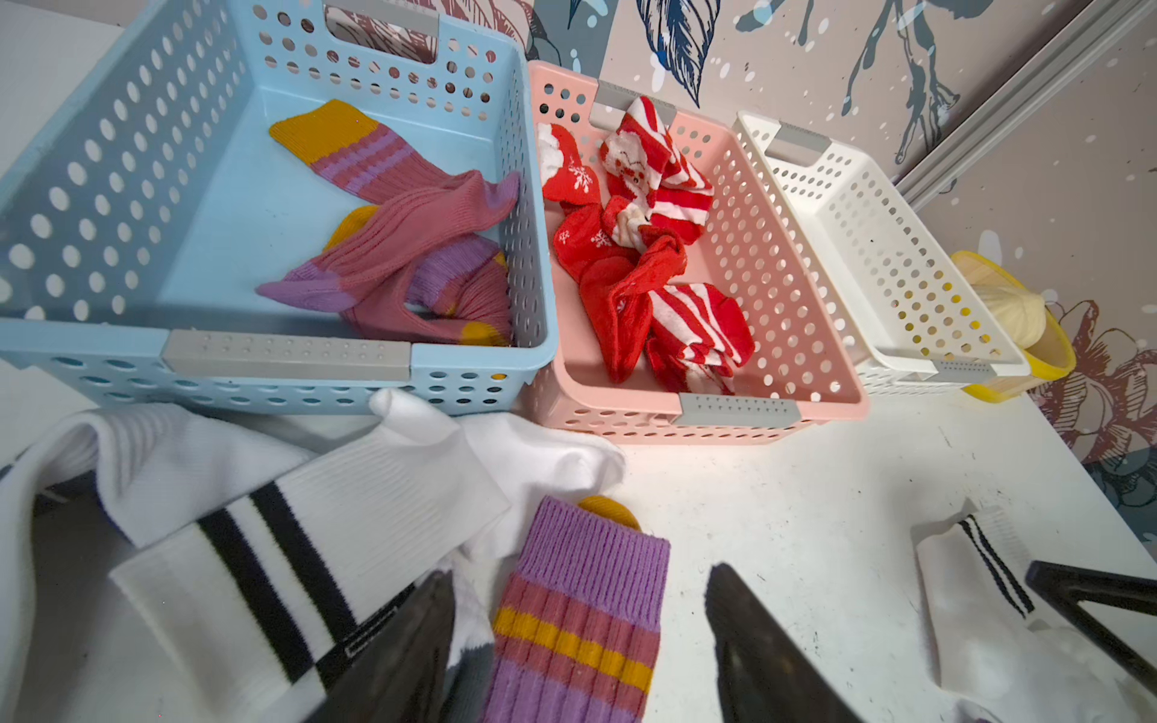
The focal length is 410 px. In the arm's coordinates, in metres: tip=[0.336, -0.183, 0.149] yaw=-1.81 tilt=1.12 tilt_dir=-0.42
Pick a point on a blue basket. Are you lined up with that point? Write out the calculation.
Blue basket: pixel (158, 206)
Where the gripper would land if lowered vertically: (491, 619)
Error right in the picture: about -0.203 m
Error up in the picture: about 0.176 m
Picture right, in the arm's axes = (cos(yaw), sin(yaw)) = (cos(-1.81), sin(-1.81)) = (-0.237, -0.972)
Picture up, in the arm's axes = (-sin(yaw), cos(yaw)) = (0.972, -0.237)
Move = error right * picture right + error up * picture up = -0.203 * (-0.237, -0.972) + 0.176 * (0.972, -0.237) = (0.219, 0.156) m
Goal = tip + move = (0.336, -0.183) + (0.219, 0.156) = (0.555, -0.027) m
Distance to move = sqrt(0.219^2 + 0.156^2) = 0.269 m
Lined up (within 0.02 m)? 0.269 >= 0.02, so no
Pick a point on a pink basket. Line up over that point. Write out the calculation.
Pink basket: pixel (745, 254)
Where the gripper would land if lowered vertically: (491, 619)
Error right in the picture: about 0.192 m
Error up in the picture: about 0.263 m
Picture right, in the arm's axes = (cos(yaw), sin(yaw)) = (cos(-1.81), sin(-1.81)) = (-0.237, -0.972)
Picture up, in the arm's axes = (-sin(yaw), cos(yaw)) = (0.972, -0.237)
Move = error right * picture right + error up * picture up = 0.192 * (-0.237, -0.972) + 0.263 * (0.972, -0.237) = (0.210, -0.249) m
Goal = tip + move = (0.336, -0.183) + (0.210, -0.249) = (0.546, -0.432) m
Distance to move = sqrt(0.210^2 + (-0.249)^2) = 0.326 m
Lined up before the move (within 0.02 m)? 0.326 >= 0.02, so no
